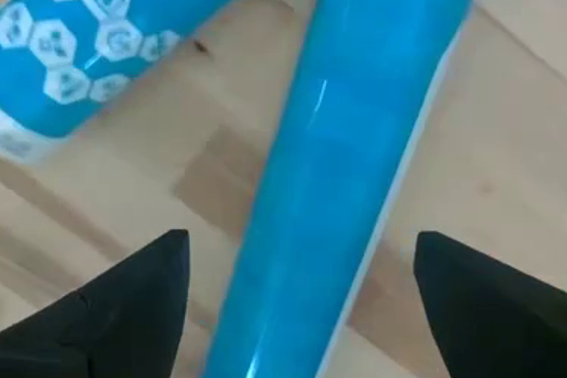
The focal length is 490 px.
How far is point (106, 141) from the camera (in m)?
0.206
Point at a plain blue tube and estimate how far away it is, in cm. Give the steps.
Pixel: (338, 146)
Edges: (273, 144), (398, 187)
Size in pixels = sqrt((398 - 273)^2 + (187 - 144)^2) = 132 px
Actual size ≈ 4.4 cm
Depth = focal length * actual size / size in pixels = 490 * 4.4 / 132 = 16.3 cm
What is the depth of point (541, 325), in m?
0.066
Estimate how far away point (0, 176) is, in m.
0.213
